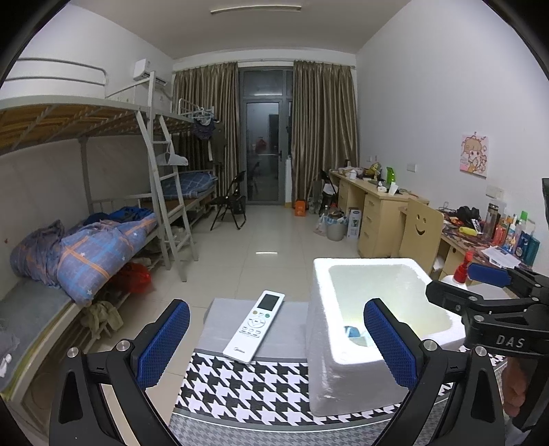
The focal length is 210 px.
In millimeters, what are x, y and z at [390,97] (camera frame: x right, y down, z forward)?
(1492, -1842, 2005)

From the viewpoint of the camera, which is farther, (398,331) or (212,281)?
(212,281)

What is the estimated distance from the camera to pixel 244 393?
253 millimetres

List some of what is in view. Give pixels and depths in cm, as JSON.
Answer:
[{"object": "smiley-face chair", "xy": [420, 230], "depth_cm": 104.2}, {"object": "white remote control", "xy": [255, 324], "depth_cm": 37.0}]

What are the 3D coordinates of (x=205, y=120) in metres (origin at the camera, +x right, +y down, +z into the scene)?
(-0.938, -1.563, 2.376)

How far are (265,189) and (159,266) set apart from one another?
252.0 cm

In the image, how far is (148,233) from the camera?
4.941 ft

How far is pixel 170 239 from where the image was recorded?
1565mm

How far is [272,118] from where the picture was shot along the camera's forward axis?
3.36 meters

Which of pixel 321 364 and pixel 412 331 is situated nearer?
pixel 412 331

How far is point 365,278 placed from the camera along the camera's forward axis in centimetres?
29.8

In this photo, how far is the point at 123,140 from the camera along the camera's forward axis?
2.01m

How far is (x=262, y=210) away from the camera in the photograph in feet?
11.97

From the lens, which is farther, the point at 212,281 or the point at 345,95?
the point at 345,95

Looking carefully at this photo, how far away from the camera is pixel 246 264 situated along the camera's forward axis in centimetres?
204.0

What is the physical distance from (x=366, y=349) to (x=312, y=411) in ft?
0.51

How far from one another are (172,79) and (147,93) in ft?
3.12

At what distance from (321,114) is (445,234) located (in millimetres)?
3158
